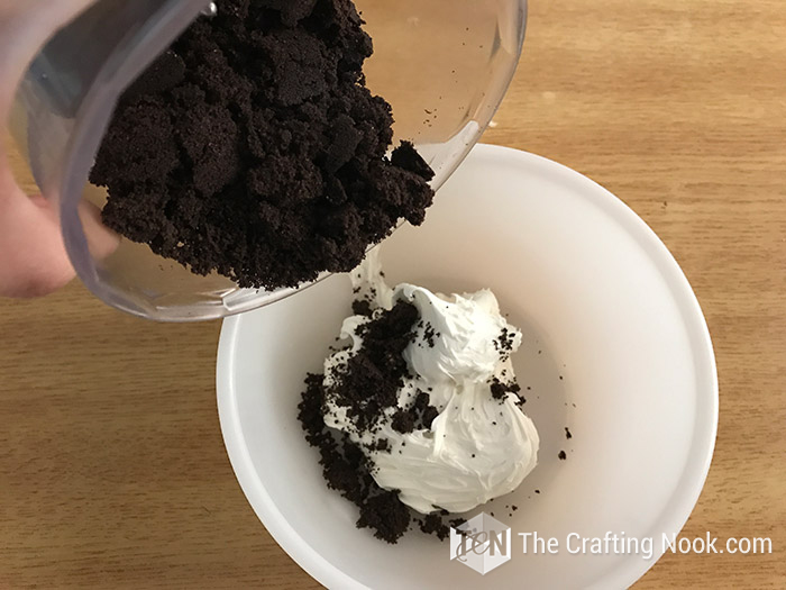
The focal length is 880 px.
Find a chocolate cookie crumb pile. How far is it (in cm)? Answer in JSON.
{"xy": [367, 407], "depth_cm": 39.0}
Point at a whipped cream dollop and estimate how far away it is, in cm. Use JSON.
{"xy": [454, 389], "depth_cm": 39.8}
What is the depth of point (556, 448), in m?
0.408
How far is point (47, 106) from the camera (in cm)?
29.5
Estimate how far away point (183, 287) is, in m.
0.325
